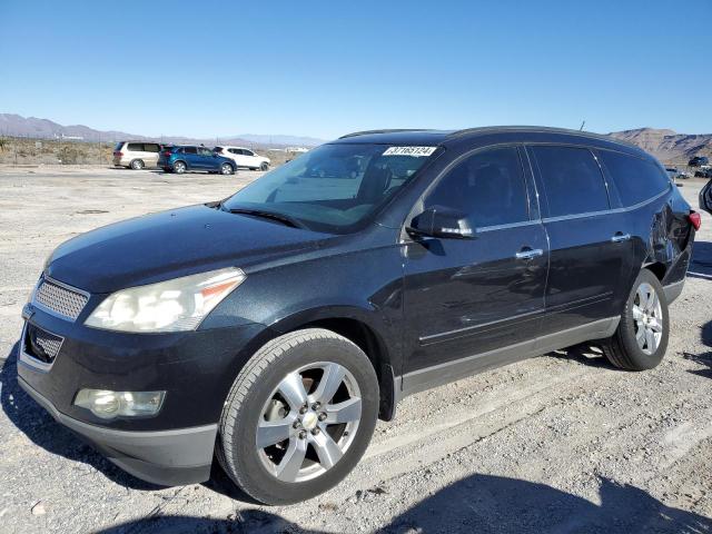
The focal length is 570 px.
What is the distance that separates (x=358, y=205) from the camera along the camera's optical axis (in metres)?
3.28

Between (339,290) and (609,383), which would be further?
(609,383)

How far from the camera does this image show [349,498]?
273cm

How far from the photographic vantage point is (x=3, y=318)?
4953 mm

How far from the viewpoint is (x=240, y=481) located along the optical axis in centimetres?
250

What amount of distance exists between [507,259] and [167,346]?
6.62 ft

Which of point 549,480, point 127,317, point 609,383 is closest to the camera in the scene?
point 127,317

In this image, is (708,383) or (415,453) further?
(708,383)

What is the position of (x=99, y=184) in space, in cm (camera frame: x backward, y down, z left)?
(-2081, -304, 941)

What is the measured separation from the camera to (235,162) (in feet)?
110

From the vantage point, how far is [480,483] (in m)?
2.91

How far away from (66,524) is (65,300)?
3.18ft

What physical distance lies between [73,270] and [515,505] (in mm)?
2412

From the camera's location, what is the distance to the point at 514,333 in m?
3.55

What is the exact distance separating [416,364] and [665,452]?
1.57m

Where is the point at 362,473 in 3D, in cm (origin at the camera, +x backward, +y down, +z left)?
(-295, 107, -3)

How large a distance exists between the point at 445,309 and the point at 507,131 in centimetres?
139

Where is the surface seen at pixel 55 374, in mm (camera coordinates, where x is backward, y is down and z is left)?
(-2473, 468, 1313)

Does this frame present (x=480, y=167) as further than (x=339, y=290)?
Yes

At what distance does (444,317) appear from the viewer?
3.15 meters

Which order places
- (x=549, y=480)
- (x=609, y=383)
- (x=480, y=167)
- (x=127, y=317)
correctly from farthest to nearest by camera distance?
(x=609, y=383)
(x=480, y=167)
(x=549, y=480)
(x=127, y=317)

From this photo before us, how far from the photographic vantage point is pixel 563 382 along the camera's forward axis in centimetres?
423

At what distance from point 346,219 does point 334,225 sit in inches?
3.7
